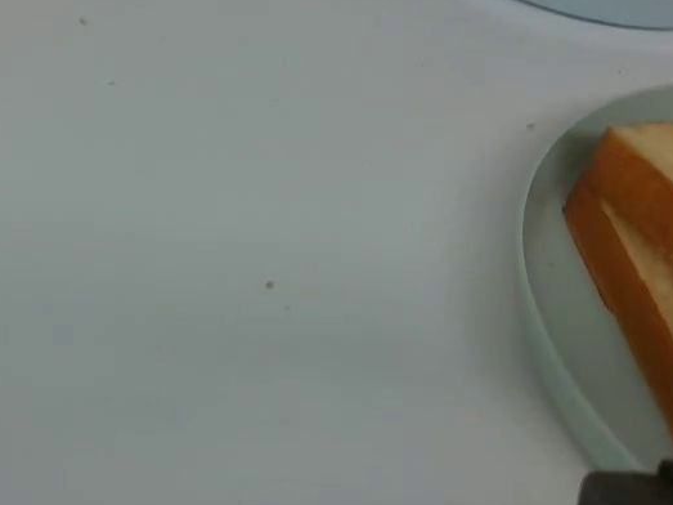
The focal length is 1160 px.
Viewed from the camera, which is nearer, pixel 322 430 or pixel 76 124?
pixel 322 430

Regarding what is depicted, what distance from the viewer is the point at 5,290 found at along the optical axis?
0.876 feet

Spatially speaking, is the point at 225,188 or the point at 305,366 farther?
the point at 225,188

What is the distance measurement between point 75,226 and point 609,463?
138 mm

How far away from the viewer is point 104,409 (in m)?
0.250

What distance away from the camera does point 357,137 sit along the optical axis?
33.9 cm

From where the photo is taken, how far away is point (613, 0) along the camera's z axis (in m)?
0.403

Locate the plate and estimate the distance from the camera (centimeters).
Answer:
[564, 330], 29.6 centimeters

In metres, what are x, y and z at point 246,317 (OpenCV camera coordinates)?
(-0.022, 0.016, 0.279)

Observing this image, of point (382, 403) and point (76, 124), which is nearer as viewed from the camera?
point (382, 403)

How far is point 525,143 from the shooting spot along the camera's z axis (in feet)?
1.165

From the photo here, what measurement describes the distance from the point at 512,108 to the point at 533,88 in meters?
0.015

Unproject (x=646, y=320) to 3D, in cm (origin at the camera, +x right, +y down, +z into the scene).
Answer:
(7.4, 1.6, 29.0)

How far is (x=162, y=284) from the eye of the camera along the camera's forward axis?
0.920ft

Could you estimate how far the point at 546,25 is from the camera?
0.406m

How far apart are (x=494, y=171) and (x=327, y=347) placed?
0.092 m

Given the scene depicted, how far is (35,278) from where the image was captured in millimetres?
271

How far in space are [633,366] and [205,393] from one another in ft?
0.350
